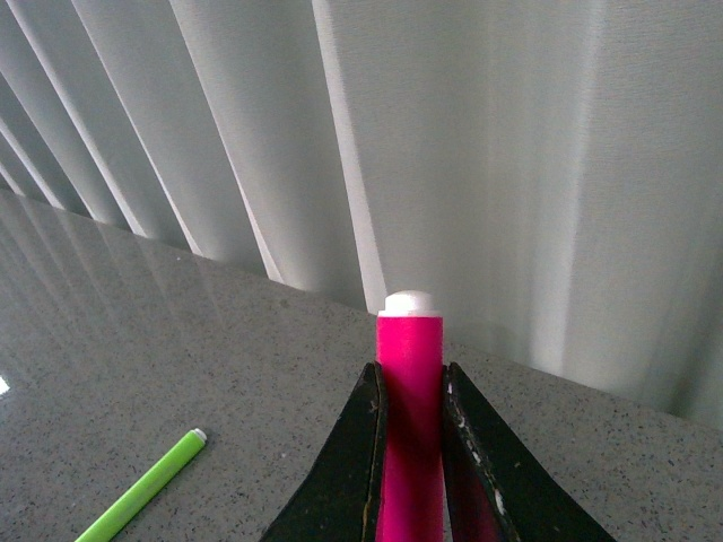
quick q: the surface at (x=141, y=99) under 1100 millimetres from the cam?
yes

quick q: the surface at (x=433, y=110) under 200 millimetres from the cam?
no

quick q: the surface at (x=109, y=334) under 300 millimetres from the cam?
no

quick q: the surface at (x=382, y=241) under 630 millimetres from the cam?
yes

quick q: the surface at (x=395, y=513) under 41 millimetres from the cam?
no

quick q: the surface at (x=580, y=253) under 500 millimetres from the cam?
yes

